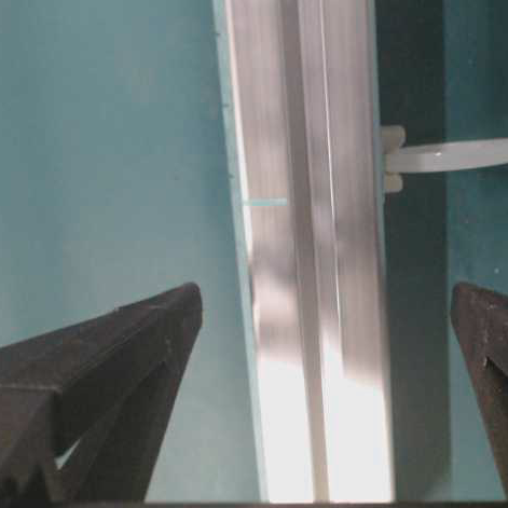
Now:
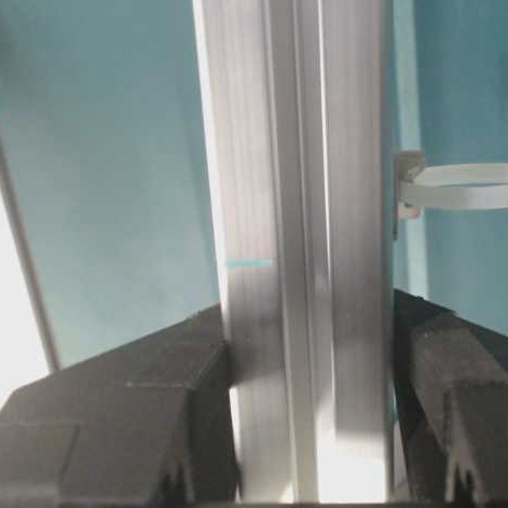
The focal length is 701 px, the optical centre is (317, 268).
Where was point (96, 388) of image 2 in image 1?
on the gripper
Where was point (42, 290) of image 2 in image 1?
out of view
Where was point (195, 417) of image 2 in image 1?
on the gripper
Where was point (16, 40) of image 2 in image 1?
out of view
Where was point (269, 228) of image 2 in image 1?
moved
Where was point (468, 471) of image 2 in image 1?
on the gripper
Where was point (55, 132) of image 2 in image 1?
out of view
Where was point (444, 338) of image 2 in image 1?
on the gripper
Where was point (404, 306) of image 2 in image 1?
on the gripper
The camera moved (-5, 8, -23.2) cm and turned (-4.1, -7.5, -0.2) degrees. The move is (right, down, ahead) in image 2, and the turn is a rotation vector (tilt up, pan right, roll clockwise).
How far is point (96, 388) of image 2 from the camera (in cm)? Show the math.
Same point in image 1: it moves with the camera, so can't triangulate
Depth by eye ~ 9.0 cm
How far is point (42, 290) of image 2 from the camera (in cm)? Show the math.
Same point in image 1: out of view, so can't triangulate
Depth by eye ~ 51.5 cm
